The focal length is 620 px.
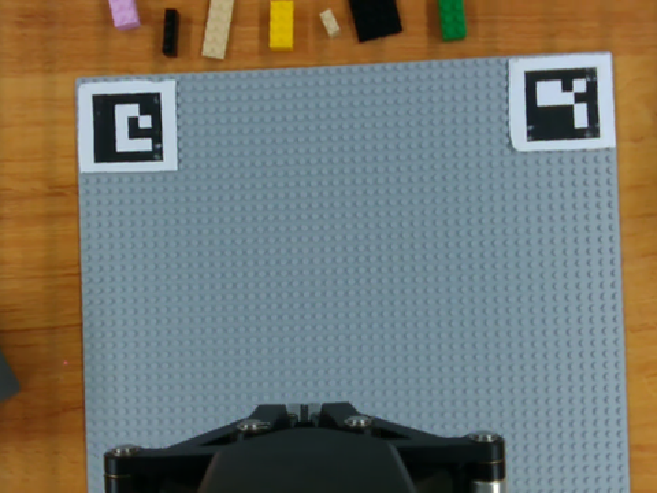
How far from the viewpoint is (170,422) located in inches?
17.40

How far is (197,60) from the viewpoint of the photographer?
1.481 ft

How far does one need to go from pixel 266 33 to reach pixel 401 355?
25.1cm

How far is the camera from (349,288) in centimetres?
44.2

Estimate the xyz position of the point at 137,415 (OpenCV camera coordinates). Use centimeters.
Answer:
(-13.8, 12.2, 44.3)

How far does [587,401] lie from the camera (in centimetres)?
43.4

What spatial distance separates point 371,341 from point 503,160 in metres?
0.158

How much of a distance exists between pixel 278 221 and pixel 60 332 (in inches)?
7.07

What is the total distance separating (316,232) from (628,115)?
0.233m

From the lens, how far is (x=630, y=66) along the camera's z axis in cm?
44.4

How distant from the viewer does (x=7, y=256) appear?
0.450m

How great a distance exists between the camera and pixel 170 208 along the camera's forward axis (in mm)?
446

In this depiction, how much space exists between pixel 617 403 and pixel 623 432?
0.020m

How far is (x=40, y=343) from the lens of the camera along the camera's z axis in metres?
0.448

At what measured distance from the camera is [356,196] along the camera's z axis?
444 millimetres

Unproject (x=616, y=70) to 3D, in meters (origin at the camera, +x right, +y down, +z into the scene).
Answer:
(0.202, -0.123, 0.444)

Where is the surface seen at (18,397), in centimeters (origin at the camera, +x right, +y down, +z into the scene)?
(-22.8, 11.1, 44.7)

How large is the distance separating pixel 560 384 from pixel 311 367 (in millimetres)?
174
